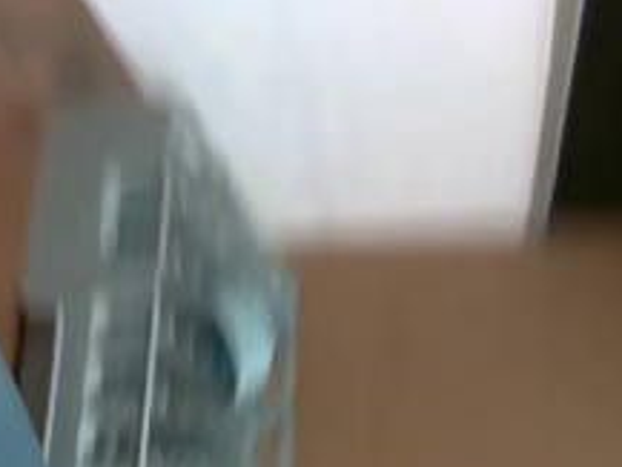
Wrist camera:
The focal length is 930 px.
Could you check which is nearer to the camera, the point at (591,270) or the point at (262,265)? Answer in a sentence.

The point at (262,265) is closest.

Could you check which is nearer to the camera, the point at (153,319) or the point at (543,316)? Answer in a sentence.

The point at (153,319) is closest.

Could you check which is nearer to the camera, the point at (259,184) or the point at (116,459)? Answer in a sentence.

The point at (116,459) is closest.

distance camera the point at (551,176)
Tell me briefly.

1130 millimeters.

